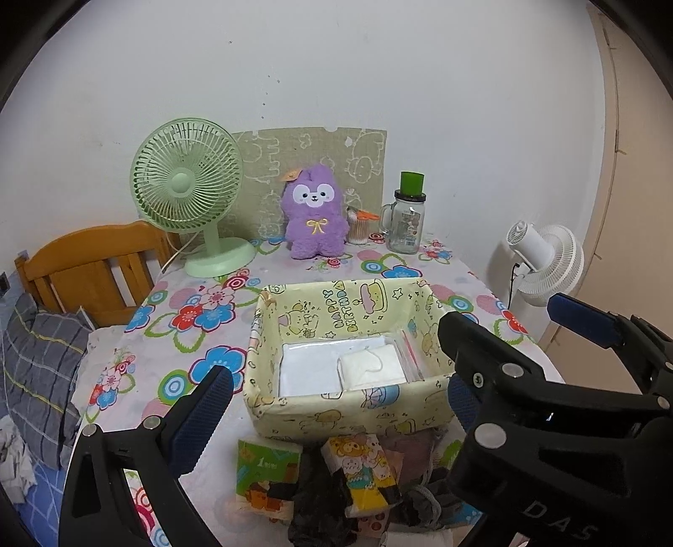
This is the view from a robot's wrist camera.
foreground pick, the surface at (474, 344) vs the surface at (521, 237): The surface at (474, 344).
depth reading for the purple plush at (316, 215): 20.9 inches.
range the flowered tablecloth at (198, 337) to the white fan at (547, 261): 35.8 inches.
